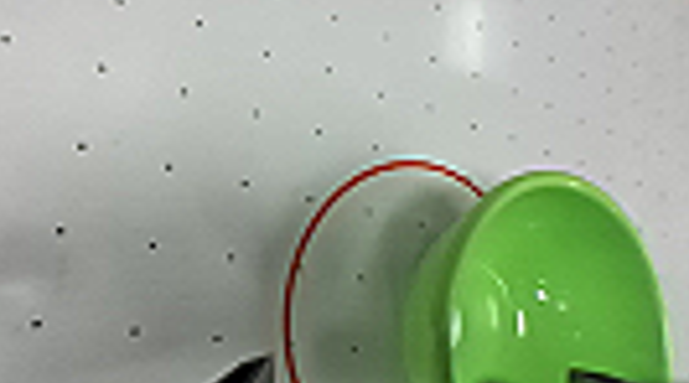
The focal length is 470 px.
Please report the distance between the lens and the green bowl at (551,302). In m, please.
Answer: 0.205 metres.
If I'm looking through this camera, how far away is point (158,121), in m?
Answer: 0.153 metres.
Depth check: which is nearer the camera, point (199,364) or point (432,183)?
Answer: Point (199,364).
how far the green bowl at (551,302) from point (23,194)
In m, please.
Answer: 0.200 metres.
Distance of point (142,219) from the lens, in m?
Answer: 0.147 metres.
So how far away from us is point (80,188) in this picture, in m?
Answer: 0.139 metres.
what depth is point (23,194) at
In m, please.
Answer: 0.132 metres.
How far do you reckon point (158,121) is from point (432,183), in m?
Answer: 0.114 metres.
